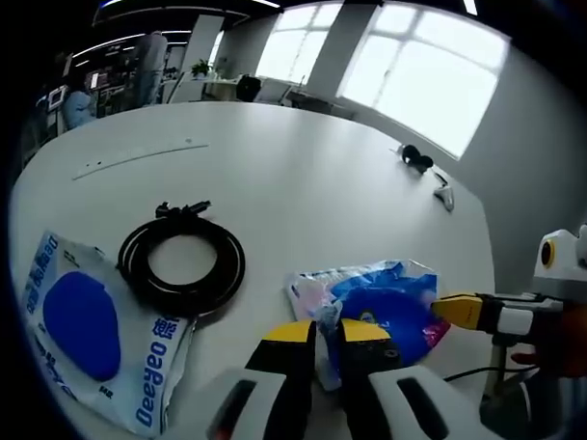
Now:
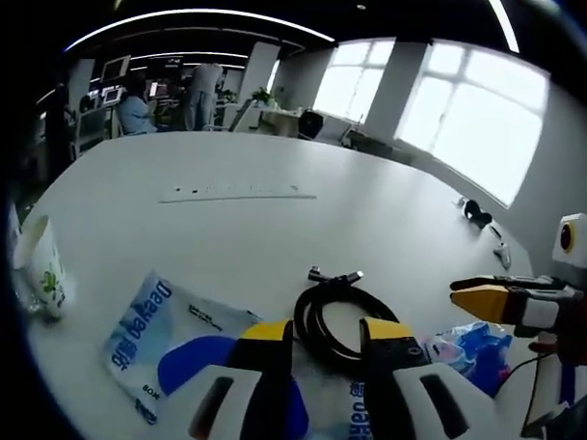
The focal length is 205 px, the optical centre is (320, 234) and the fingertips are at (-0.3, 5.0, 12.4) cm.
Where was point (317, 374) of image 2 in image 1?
[134, 306]
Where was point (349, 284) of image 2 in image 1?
[194, 214]
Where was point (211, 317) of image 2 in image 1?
[74, 257]
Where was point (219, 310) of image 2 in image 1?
[80, 250]
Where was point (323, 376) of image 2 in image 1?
[137, 307]
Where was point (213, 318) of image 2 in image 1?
[75, 258]
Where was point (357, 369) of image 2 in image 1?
[170, 302]
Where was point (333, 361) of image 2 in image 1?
[147, 291]
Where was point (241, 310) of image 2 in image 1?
[91, 247]
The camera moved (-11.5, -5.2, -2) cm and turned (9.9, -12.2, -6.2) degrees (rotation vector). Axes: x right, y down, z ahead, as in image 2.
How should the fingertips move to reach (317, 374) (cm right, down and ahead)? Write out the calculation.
Same point in image 1: (134, 306)
Lens distortion: too large to triangulate
Depth by eye ≈ 13.0 cm
Right of the camera ≈ -0.2 cm
Down from the camera ≈ 10.7 cm
From the fingertips = (right, down, depth) − fingertips = (-0.2, 10.7, 13.0) − (-0.3, 5.0, 12.4) = (0.1, 5.7, 0.6) cm
Between the fingers? no
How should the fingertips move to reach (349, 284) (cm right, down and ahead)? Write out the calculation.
Same point in image 1: (194, 214)
Lens distortion: too large to triangulate
Depth by eye ≈ 21.5 cm
Right of the camera = (x − centre x) × depth / focal length = (349 − 320) × 21.5 / 205 = 3.0 cm
Down from the camera = (y − centre y) × depth / focal length = (284 − 234) × 21.5 / 205 = 5.2 cm
From the fingertips = (right, down, depth) − fingertips = (3.0, 5.2, 21.5) − (-0.3, 5.0, 12.4) = (3.3, 0.2, 9.1) cm
Between the fingers? no
